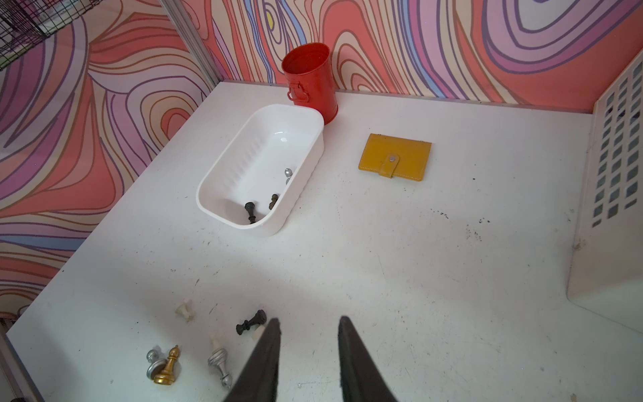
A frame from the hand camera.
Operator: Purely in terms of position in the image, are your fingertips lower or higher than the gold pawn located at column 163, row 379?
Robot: higher
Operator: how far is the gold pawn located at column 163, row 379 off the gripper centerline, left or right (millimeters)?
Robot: left 193
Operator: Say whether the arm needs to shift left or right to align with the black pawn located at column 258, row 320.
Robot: left
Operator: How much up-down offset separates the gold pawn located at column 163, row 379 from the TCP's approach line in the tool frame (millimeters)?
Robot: down 240
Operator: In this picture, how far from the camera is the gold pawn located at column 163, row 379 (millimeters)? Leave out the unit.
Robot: 295
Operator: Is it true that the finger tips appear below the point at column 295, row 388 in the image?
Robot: no
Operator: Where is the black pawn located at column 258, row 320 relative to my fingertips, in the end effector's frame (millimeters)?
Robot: left 74, down 188, forward 145
